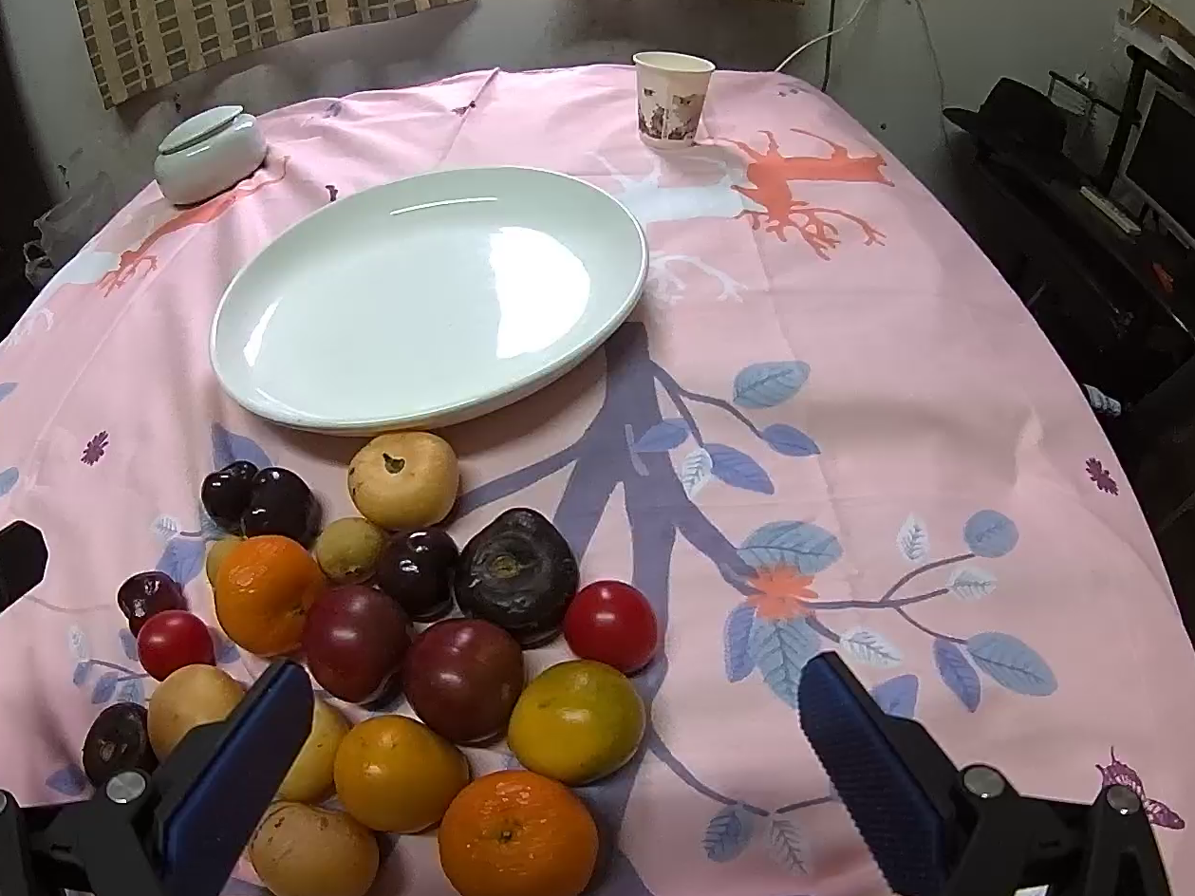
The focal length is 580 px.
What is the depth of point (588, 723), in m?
0.159
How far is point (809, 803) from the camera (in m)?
0.160
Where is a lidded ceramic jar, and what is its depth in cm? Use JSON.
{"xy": [208, 158], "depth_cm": 47.1}
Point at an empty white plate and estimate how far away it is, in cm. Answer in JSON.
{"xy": [429, 296], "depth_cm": 32.7}
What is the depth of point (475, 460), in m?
0.259
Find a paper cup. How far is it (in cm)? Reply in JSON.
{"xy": [673, 101], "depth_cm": 41.3}
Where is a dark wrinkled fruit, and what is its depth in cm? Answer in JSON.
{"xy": [513, 574], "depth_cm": 20.3}
